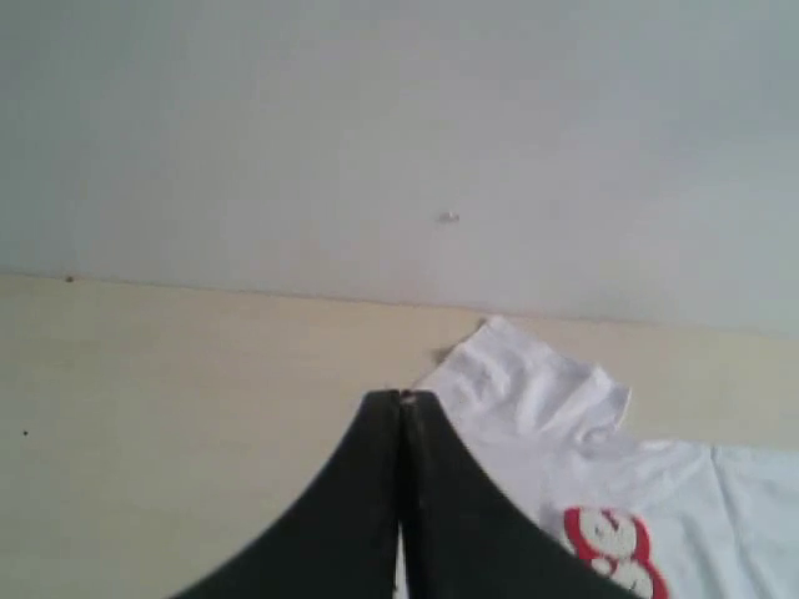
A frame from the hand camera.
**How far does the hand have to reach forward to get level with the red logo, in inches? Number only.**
10.9

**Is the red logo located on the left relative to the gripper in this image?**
No.

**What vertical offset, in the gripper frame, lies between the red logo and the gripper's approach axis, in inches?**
down 11.5

